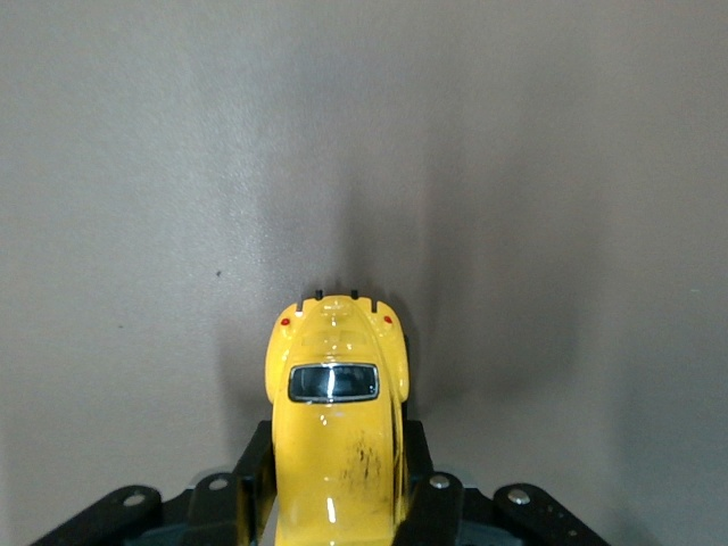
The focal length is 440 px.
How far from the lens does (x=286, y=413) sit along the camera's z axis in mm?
128

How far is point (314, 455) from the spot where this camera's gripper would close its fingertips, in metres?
0.042

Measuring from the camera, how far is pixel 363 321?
0.139 meters

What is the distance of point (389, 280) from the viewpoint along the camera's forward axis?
0.166m

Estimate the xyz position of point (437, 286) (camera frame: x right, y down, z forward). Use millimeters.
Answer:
(27, 3, 168)

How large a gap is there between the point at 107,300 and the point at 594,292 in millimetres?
185

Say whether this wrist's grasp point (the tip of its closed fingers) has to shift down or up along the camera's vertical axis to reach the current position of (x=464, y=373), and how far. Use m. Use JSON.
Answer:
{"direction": "up", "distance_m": 0.024}

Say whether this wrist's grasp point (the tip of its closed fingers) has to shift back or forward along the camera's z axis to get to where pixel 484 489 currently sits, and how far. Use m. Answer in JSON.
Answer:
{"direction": "forward", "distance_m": 0.019}

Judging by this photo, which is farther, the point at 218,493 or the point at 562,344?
the point at 562,344

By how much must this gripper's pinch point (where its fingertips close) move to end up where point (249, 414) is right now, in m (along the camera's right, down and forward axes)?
(-0.036, -0.009, 0.008)

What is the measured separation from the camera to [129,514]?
0.102 meters

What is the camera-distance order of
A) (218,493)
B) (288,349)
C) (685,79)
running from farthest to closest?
1. (685,79)
2. (288,349)
3. (218,493)

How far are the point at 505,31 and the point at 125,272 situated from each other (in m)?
0.161

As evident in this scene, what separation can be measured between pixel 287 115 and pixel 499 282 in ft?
0.327

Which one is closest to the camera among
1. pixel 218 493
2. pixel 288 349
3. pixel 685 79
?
pixel 218 493

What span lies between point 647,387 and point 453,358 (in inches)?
3.28

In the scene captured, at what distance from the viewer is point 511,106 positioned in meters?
0.159

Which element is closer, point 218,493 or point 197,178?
point 218,493

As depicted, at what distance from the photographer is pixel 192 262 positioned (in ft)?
0.529

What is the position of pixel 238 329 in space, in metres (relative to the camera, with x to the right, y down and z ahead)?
(-0.049, 0.019, 0.166)

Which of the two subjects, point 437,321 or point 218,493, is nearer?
point 218,493

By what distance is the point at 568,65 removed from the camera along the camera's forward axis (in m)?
0.157

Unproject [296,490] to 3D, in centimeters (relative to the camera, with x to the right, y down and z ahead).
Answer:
(-2.0, 6.0, 12.3)

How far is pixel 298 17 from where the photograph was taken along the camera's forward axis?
15.0cm

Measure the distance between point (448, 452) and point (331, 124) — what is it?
0.445 feet

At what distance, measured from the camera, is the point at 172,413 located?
0.558ft

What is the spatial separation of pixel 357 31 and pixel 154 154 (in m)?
0.083
